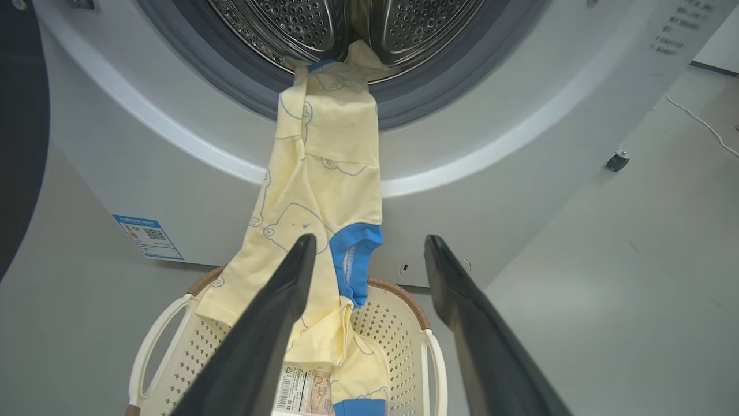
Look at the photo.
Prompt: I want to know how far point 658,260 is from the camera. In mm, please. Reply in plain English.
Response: In camera coordinates, point 658,260 has a depth of 661 mm.

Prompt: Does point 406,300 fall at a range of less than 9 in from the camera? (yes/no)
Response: No.

